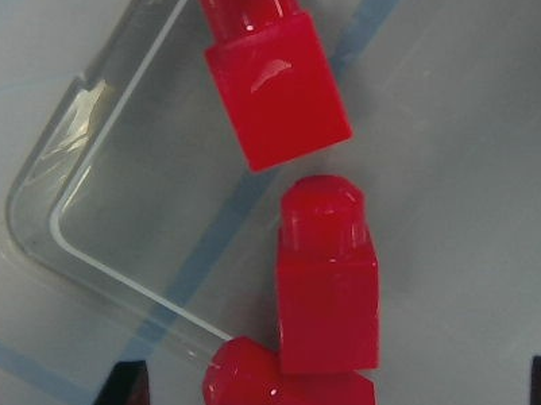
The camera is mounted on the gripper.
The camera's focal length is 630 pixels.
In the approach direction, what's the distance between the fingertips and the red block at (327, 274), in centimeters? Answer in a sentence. The axial distance from the jaws to the red block at (327, 274) is 3.3 cm.
